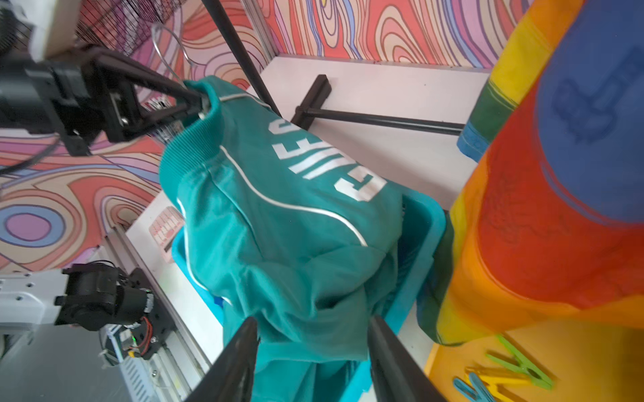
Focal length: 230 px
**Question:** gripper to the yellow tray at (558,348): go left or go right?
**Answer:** Right.

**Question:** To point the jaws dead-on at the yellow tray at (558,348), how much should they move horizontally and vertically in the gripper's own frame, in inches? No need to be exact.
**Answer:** Right by 11 inches, down by 6 inches.

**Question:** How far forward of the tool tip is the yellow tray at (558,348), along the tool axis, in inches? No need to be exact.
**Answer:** About 4 inches.

